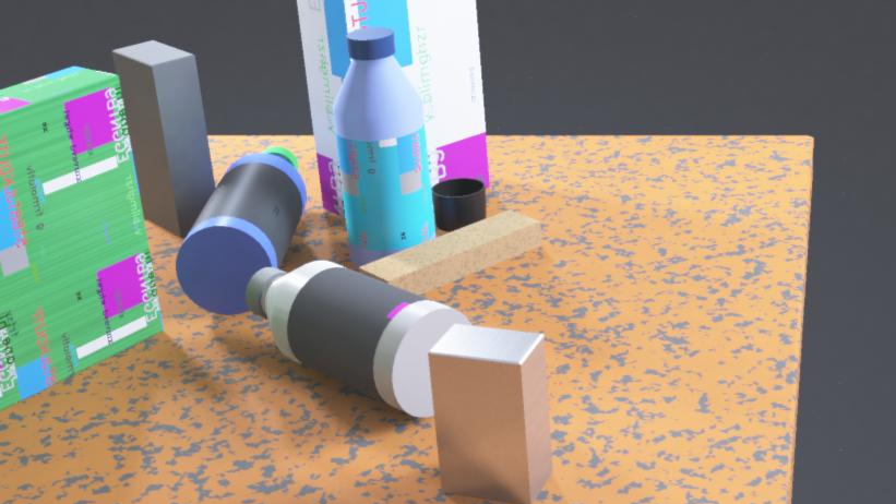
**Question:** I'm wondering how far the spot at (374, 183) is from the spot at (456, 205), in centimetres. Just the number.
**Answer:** 9

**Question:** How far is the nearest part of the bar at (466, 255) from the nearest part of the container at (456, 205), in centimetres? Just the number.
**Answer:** 2

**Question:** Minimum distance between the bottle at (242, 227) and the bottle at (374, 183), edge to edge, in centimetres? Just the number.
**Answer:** 3

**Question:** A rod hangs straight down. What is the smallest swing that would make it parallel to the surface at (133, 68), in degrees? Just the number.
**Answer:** 0

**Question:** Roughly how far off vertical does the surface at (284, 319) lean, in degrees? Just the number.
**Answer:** 19

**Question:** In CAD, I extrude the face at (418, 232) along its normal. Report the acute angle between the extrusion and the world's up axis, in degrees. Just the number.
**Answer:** 90

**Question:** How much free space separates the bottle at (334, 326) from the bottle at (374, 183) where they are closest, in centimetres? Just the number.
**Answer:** 9

